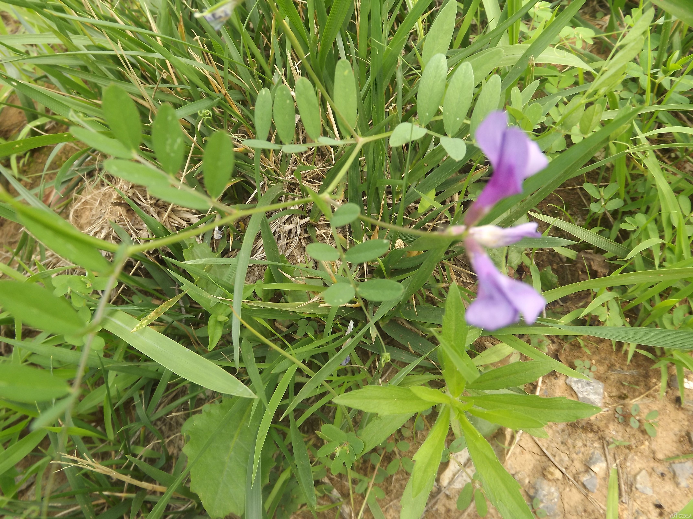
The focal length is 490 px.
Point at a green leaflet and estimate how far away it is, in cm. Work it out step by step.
Location: (384, 400)
Edges: (335, 398), (430, 403)
Size in the image = √((430 − 335)² + (403 − 398)²) = 95 px
Real size ≈ 2.7 cm
Depth = focal length × real size / size in the image = 490 × 2.7 / 95 = 13.9 cm
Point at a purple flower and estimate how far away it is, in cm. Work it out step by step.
Location: (504, 161)
Edges: (477, 221), (506, 114)
Size in the image = √((506 − 477)² + (221 − 114)²) = 111 px
Real size ≈ 2.1 cm
Depth = focal length × real size / size in the image = 490 × 2.1 / 111 = 9.3 cm
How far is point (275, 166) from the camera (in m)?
0.191
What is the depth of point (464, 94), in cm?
13.3
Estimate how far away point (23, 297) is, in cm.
9.2
